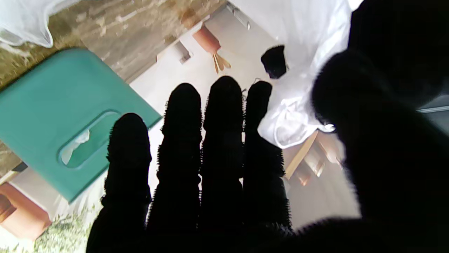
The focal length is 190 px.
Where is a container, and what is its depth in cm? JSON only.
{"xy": [52, 105], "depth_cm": 21.7}
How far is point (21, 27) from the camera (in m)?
0.152
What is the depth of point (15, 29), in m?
0.150
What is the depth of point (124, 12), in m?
0.268
